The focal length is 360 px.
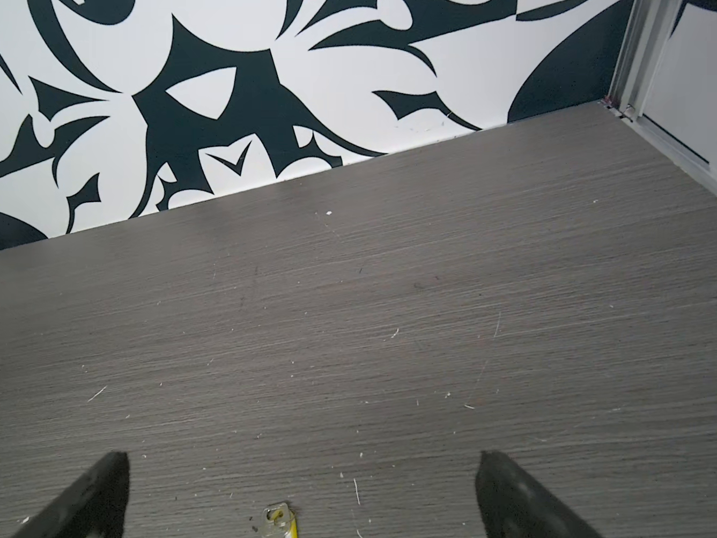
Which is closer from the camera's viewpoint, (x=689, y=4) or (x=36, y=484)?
(x=36, y=484)

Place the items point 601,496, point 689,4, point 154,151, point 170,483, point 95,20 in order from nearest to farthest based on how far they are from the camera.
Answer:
point 601,496 → point 170,483 → point 95,20 → point 689,4 → point 154,151

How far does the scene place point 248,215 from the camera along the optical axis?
21.66 inches

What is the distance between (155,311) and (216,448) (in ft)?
0.704

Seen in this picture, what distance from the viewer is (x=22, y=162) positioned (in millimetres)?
558

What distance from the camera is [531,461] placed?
0.930 feet

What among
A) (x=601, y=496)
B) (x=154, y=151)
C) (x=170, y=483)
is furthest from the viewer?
(x=154, y=151)

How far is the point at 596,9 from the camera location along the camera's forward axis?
1.708ft

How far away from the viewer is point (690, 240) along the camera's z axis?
1.275ft

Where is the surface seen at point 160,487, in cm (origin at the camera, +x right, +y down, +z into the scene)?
(-17.8, 18.3, 30.2)

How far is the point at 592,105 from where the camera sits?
1.848 feet

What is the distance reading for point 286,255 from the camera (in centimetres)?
47.4

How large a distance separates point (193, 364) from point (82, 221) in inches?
19.43

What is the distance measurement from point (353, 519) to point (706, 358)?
0.289 metres

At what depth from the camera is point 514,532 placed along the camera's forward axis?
0.086 m

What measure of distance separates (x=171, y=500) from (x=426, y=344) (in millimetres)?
261

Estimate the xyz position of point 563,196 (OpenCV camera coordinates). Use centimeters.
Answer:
(23.0, -7.8, 45.4)

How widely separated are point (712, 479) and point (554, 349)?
0.107 metres

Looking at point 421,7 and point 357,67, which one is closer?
point 421,7

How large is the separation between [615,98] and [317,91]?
0.437m

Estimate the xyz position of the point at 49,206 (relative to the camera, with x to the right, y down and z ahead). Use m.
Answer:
(-0.604, -0.114, 0.619)

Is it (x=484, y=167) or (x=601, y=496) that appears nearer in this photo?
(x=601, y=496)

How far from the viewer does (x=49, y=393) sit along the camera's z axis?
38.7cm
